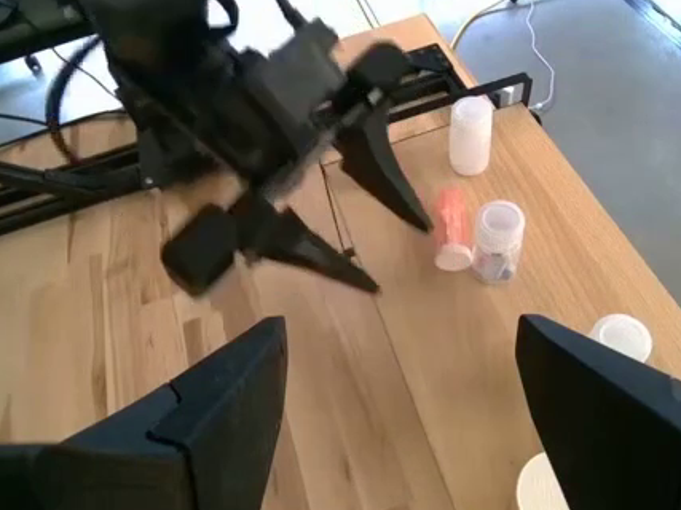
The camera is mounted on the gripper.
| the spot at pixel (289, 149) distance to camera | 27.0 cm |
| lens-to-spot at pixel (632, 158) distance | 165.9 cm |
| viewer distance to the spot at pixel (353, 110) | 31.4 cm |
| camera depth of the spot at pixel (675, 373) | 32.6 cm |
| nearer the camera, the spot at pixel (555, 402) or the spot at pixel (431, 204) | the spot at pixel (555, 402) |
| lens-to-spot at pixel (402, 72) distance | 32.7 cm |
| 3D dist the spot at pixel (632, 158) to the spot at pixel (431, 204) | 154.5 cm |
